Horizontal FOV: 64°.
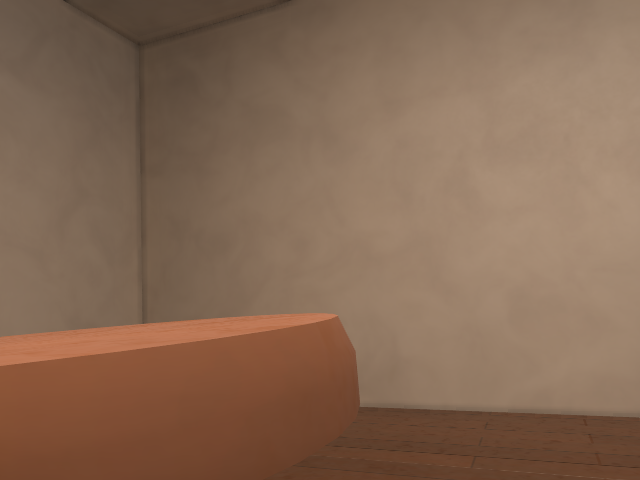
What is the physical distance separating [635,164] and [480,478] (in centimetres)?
179.2

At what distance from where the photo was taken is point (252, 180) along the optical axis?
136.78 inches

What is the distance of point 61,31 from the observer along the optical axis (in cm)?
330.3

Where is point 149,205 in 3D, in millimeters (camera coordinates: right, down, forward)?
(-1273, -258, 3805)

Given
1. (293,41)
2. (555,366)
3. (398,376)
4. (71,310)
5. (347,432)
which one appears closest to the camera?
(347,432)

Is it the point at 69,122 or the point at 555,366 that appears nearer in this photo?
the point at 555,366

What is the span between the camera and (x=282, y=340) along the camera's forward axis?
0.809ft

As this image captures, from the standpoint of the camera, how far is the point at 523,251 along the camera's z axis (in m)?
2.77

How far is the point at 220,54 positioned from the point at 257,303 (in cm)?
180.2

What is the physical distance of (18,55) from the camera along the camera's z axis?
3.00m

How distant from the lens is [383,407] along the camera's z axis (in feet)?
9.84

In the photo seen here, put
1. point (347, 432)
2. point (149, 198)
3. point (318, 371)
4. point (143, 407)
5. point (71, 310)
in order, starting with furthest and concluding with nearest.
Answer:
1. point (149, 198)
2. point (71, 310)
3. point (347, 432)
4. point (318, 371)
5. point (143, 407)

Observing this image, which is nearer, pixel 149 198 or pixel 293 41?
pixel 293 41

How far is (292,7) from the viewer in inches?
136.22

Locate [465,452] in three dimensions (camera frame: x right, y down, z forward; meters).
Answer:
(0.602, 0.879, 2.108)

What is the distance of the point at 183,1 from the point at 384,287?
2320mm

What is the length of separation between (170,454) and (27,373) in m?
0.06

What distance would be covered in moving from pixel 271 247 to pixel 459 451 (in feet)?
5.75

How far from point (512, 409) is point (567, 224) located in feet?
3.38

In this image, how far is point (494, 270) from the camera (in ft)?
9.25

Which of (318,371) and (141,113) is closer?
(318,371)

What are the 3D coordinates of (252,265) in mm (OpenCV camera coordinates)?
(-453, 171, 3421)

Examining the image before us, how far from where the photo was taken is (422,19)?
10.159 ft
